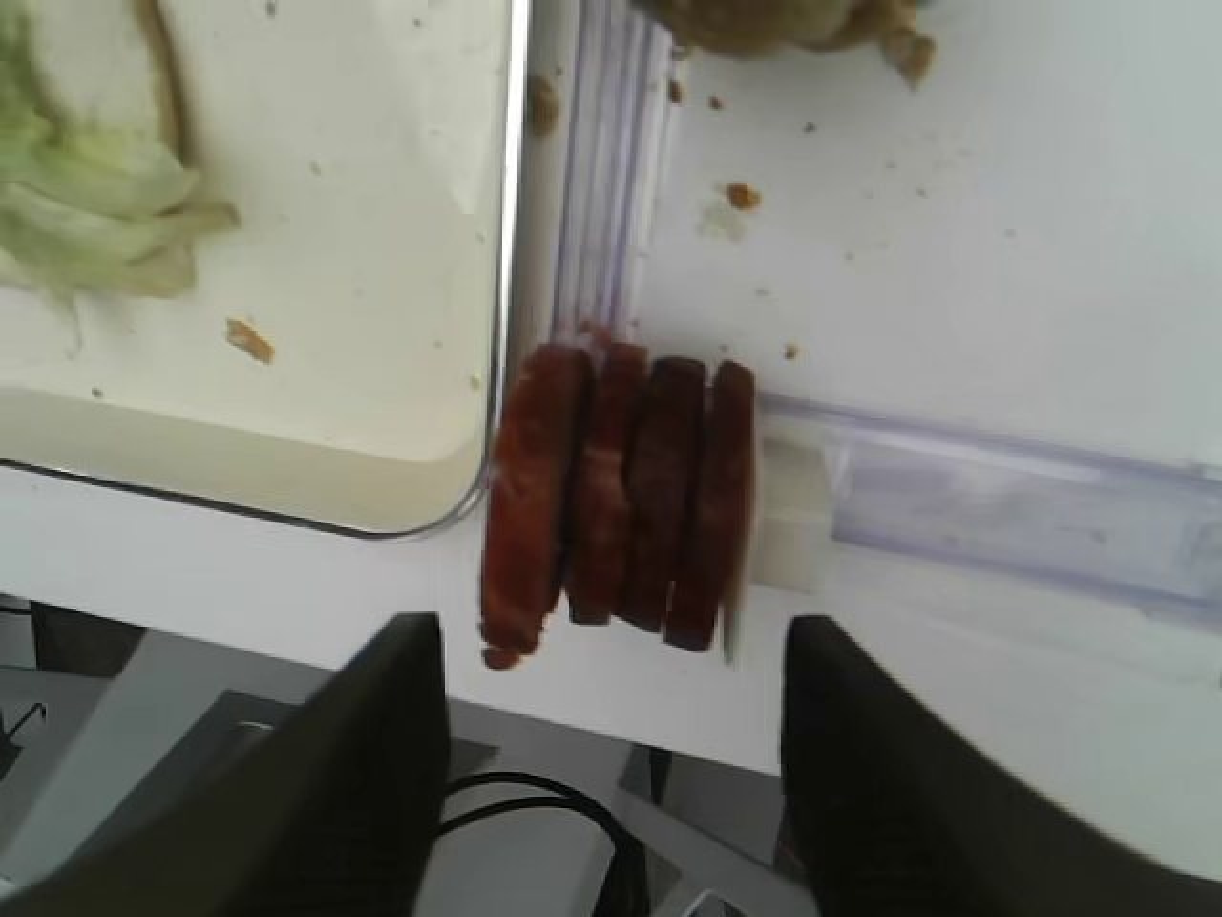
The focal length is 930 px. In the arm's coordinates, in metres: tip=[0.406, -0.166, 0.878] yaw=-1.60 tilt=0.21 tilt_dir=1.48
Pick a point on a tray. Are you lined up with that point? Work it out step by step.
Tray: at (342, 409)
Where the gripper would land: (679, 497)
Error right in the image ≈ -0.094 m
Error up in the image ≈ -0.008 m (measured parallel to the ground, though from here the point appears above the landing spot)
Image right, in the arm's axes = (cos(yaw), sin(yaw)) = (cos(-1.60), sin(-1.60)) = (-0.029, -1.000)
Image up, in the arm's axes = (-sin(yaw), cos(yaw)) = (1.000, -0.029)
Move = error right × image right + error up × image up = -0.094 × (-0.029, -1.000) + (-0.008) × (1.000, -0.029) = (-0.005, 0.094) m
Goal = tip + move = (0.406, -0.166) + (-0.005, 0.094) = (0.401, -0.072) m
Length of the move = √((-0.005)² + 0.094²) = 0.094 m
Lined up (within 0.02 m)? 0.094 ≥ 0.02, so no
